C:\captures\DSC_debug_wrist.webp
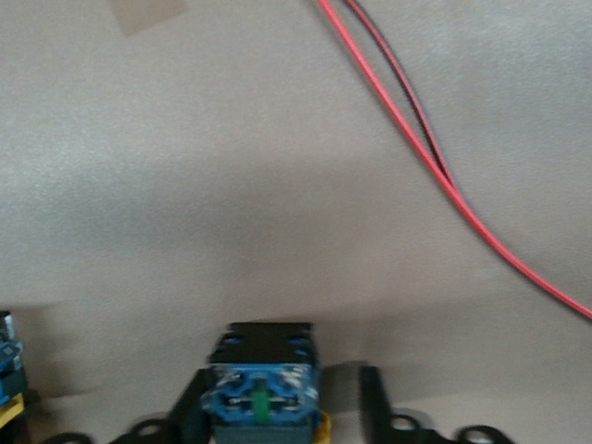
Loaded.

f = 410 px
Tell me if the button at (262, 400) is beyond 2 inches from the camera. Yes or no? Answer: Yes.
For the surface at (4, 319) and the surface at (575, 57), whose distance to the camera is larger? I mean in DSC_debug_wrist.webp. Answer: surface at (4, 319)
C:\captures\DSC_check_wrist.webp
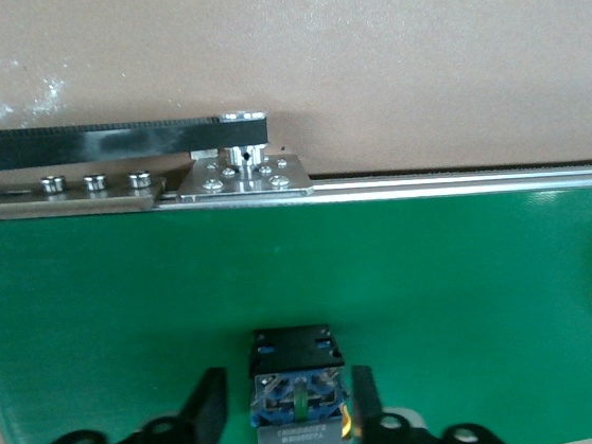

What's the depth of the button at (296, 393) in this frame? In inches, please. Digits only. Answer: 5.7
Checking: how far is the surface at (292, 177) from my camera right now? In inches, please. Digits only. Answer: 6.5
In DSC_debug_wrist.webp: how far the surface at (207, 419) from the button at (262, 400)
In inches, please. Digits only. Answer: 1.2
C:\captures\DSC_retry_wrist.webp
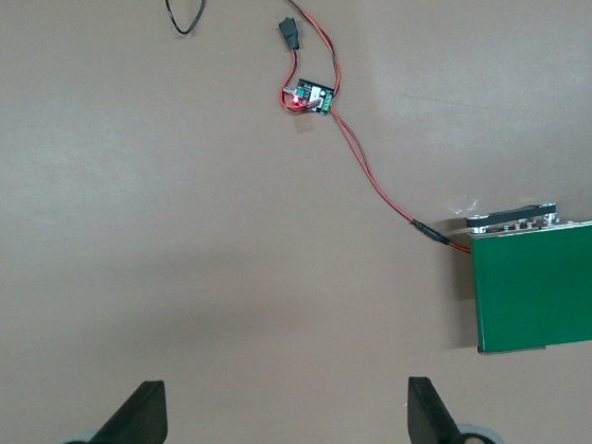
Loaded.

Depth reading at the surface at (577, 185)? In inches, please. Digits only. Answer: 21.1
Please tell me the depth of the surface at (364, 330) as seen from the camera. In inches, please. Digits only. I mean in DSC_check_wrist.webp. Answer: 6.7
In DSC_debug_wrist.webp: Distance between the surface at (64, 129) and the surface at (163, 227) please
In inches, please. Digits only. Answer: 1.8
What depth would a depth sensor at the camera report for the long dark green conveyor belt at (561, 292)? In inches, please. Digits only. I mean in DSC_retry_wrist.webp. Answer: 19.2
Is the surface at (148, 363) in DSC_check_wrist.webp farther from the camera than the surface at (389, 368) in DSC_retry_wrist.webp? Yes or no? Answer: No.
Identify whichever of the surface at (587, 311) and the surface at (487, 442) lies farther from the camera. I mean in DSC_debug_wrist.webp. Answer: surface at (587, 311)
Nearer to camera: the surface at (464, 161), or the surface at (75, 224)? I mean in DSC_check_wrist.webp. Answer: surface at (75, 224)
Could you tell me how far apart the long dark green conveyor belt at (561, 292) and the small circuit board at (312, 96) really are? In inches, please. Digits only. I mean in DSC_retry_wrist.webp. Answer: 15.8
